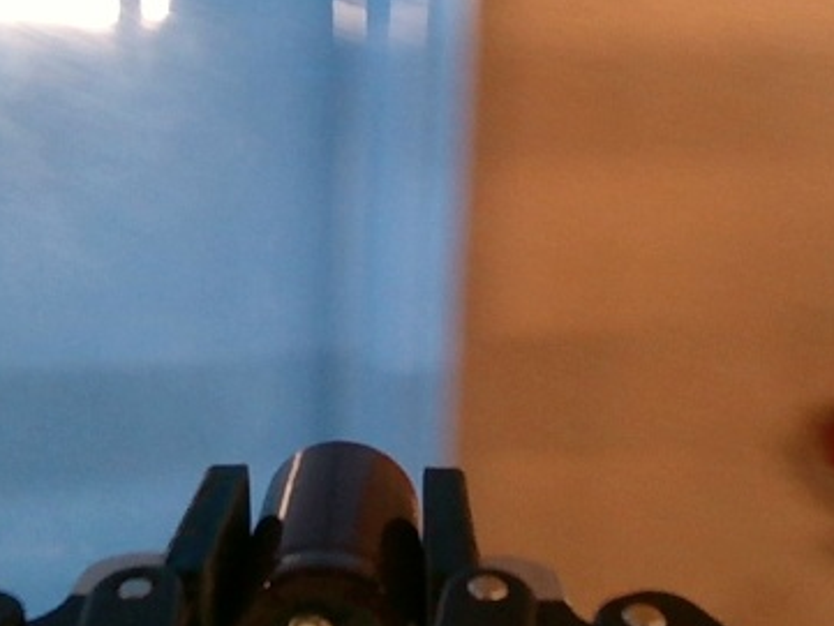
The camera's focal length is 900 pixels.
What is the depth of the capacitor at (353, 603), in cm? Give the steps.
Real span ≈ 2.4 cm
Opposite edges: (252, 580), (419, 619)
Span in pixels = sqrt((419 - 252)^2 + (619 - 580)^2) = 171 px
Depth = focal length * real span / span in pixels = 900 * 2.4 / 171 = 12.6 cm
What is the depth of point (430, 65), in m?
0.206
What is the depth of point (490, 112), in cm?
23.3
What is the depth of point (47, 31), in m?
0.222
